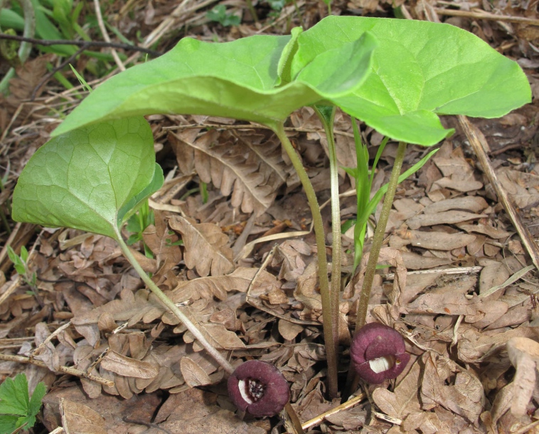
(1) In the real world, how wide is the dark purple flower located at 258,388? Round it. Answer in a sentence.
Solution: I'd estimate 0.02 metres.
(2) how long is the plant stem located at 319,257 actually, not in the image
Round it. Answer in a sentence.
Solution: I'd put the plant stem located at 319,257 at 0.09 metres.
(3) What would the green heart-shaped leaf located at 226,82 measure tip to tip? Round it. Tell me briefly.
Solution: Roughly 0.09 metres.
(4) Find the depth of the plant stem located at 319,257. Round it. Tell me briefly.
Solution: Around 0.24 metres.
(5) Give me the direct distance from the dark purple flower located at 258,388 to the plant stem located at 319,257. Round it. Tell me briefly.
Solution: 0.05 metres
(6) Which one is less deep in the scene, the green heart-shaped leaf located at 226,82 or the thin brown stick located at 333,411? Tell me briefly.
Solution: The green heart-shaped leaf, by the look of it.
